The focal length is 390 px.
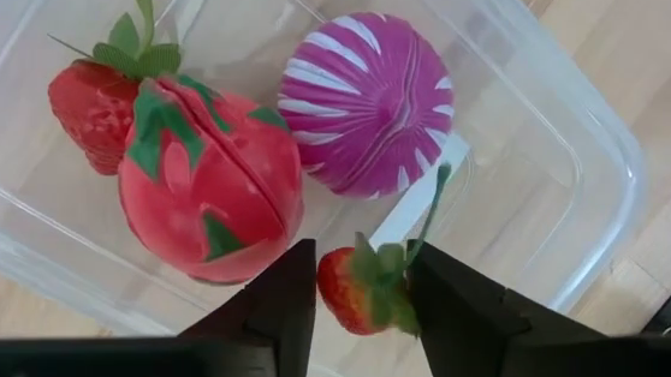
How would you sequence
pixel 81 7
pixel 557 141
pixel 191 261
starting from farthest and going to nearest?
pixel 557 141
pixel 81 7
pixel 191 261

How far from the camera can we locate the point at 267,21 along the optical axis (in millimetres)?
133

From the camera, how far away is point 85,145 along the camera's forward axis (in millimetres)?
101

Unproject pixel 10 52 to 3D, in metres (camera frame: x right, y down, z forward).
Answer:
(-0.101, -0.042, 0.118)

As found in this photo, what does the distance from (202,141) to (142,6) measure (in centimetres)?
7.0

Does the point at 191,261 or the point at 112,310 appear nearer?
the point at 191,261

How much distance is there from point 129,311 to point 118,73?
90mm

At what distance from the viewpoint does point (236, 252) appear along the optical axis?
3.60 inches

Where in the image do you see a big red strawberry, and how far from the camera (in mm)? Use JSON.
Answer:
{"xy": [212, 195], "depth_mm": 84}

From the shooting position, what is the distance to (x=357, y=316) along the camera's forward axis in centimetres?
9.1

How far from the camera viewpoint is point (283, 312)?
0.214ft

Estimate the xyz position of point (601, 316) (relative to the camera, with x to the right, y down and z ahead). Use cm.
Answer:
(13.2, 6.4, 19.3)

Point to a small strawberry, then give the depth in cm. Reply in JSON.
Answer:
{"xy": [93, 99], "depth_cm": 9.6}

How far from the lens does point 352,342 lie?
0.165 metres

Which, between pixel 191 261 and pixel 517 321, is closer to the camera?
pixel 517 321

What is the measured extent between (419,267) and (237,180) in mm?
47

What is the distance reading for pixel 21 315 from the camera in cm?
13.5

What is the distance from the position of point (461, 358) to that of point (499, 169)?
0.109 m

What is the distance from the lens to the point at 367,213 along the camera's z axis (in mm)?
156
